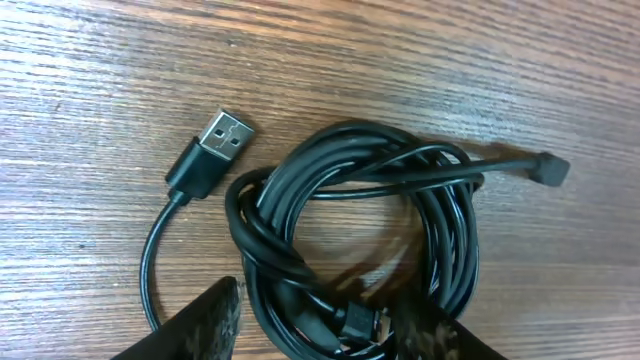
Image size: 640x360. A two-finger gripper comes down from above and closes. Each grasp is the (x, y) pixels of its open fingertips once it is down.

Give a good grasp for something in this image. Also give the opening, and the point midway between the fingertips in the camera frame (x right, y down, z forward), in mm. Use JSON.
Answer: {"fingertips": [[189, 78], [244, 215]], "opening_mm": 49, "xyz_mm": [-34, -10, 108]}

